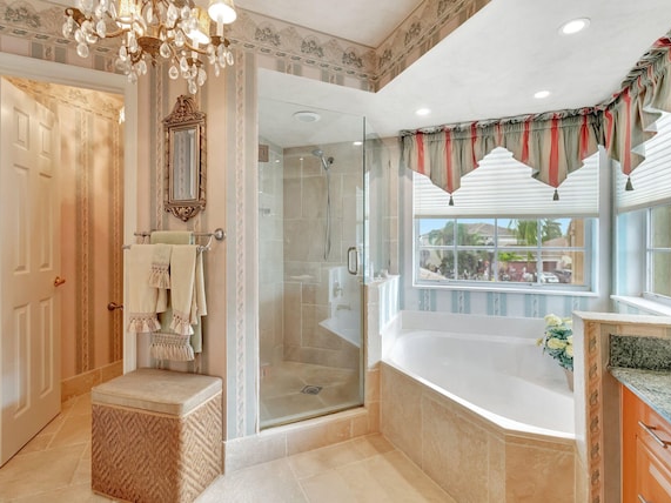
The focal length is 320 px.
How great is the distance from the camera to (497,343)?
2.55m

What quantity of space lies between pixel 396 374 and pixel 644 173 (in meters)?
2.09

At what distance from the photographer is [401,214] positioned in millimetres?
3002

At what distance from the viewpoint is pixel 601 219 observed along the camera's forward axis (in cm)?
248

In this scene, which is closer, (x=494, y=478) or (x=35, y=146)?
(x=494, y=478)

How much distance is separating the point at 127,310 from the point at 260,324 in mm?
735

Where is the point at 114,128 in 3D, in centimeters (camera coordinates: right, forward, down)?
(-186, 274, -104)

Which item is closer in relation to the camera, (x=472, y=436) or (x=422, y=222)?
(x=472, y=436)

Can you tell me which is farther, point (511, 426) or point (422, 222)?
point (422, 222)

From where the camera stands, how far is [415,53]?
5.73ft

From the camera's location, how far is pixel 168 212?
5.96 feet

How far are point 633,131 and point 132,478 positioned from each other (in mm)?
3335

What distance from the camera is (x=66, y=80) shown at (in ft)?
5.68

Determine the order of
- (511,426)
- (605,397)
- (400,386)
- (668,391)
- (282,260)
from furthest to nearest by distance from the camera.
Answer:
(282,260)
(400,386)
(511,426)
(605,397)
(668,391)

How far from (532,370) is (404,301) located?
1095mm

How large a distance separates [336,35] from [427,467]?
2.54 m

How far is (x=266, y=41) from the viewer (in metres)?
1.82

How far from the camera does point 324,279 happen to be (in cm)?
272

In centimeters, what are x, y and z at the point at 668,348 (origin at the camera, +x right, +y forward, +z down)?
(117, 113, 34)

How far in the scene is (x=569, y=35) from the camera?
5.07 ft

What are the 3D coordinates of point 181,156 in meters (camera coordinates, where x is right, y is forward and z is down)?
(-0.85, 1.79, -0.52)

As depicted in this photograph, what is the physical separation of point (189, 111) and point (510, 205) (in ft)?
8.20

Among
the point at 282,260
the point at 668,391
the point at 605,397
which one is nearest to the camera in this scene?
the point at 668,391
